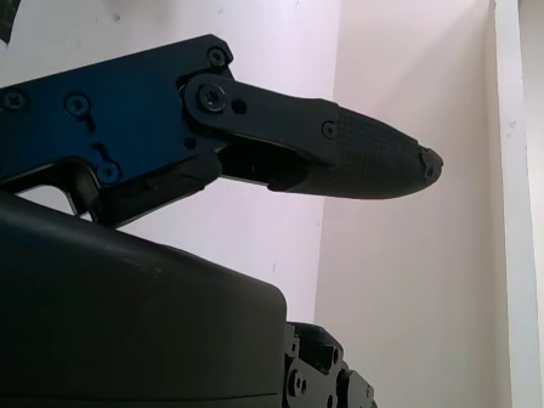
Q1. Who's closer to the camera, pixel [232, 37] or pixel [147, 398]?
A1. pixel [147, 398]

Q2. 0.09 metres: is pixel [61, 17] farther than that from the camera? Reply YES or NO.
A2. YES

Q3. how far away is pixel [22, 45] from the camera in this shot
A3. roughly 0.194 metres

